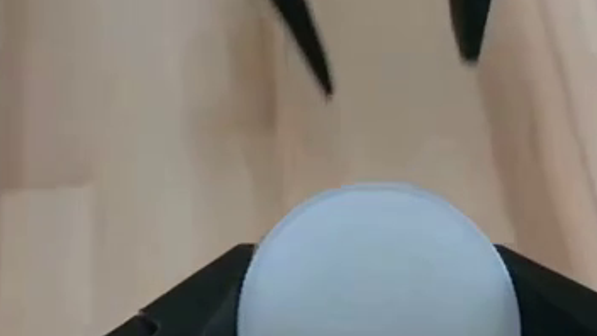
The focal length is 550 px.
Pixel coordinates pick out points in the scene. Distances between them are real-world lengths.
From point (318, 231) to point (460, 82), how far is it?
226mm

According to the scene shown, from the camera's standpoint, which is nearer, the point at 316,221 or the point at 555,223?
the point at 316,221

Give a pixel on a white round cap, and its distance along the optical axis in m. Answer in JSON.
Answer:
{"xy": [377, 321], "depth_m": 0.091}

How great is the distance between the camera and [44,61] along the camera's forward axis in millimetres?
290

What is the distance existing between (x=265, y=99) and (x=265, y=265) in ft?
0.66

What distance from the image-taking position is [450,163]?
0.932 ft

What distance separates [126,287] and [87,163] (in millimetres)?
65

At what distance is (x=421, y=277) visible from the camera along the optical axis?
0.308ft

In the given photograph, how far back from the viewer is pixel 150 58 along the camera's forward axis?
11.56 inches

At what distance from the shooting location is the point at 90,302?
9.99 inches

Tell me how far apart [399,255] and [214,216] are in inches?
7.21

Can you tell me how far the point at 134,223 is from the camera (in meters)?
0.27

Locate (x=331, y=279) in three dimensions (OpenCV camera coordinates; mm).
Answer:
(6, 19, 95)

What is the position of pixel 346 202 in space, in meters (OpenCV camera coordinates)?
(0.009, 0.006, 0.100)

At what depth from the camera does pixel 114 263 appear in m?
0.26

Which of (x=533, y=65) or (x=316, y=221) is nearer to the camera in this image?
(x=316, y=221)

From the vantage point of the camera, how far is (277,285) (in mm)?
95
